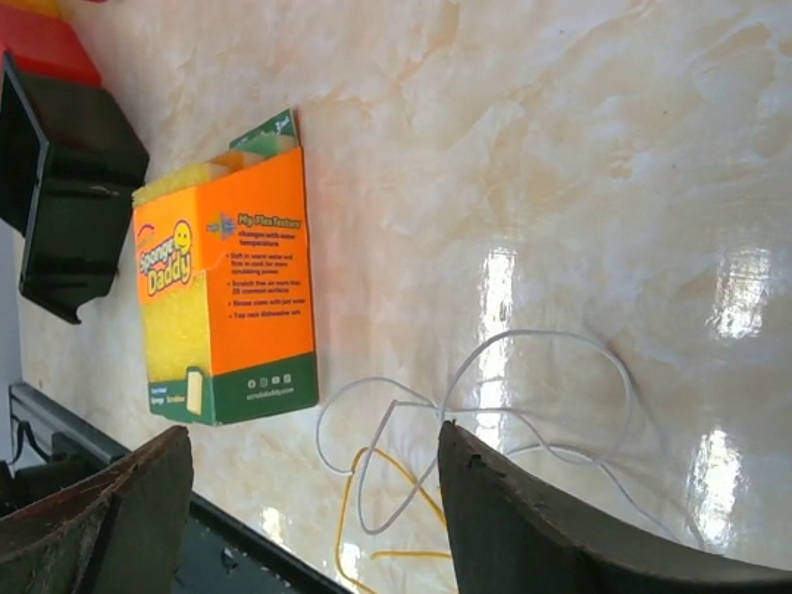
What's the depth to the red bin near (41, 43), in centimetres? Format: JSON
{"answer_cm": 47.2}
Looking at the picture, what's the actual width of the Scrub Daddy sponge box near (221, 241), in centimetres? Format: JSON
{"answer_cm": 9.4}
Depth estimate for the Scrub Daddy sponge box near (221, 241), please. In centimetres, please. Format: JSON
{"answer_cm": 27.2}
